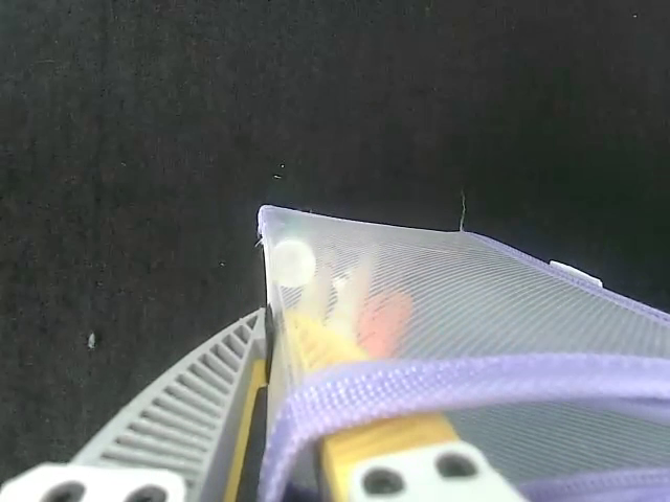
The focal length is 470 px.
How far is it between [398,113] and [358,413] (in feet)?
0.69

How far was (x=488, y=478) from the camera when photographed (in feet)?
0.24

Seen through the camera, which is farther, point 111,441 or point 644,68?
point 644,68

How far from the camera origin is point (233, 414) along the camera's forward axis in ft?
0.32

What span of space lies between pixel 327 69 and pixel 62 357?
0.22 metres

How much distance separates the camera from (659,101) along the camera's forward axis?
278 millimetres

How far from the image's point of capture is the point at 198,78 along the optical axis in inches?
10.20

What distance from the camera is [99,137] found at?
25.9 centimetres

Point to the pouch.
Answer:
(461,303)

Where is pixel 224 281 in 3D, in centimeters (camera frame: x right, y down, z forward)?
(-5.5, 2.0, 26.9)

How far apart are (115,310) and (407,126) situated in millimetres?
193

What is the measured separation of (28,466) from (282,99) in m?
0.25

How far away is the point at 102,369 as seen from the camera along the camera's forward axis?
268 millimetres

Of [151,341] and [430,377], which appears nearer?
[430,377]

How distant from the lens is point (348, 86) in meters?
0.27

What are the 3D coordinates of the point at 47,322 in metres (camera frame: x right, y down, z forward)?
(-0.151, 0.042, 0.264)

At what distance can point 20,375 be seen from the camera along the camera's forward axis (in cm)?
26.5

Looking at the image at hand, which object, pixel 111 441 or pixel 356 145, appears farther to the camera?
pixel 356 145
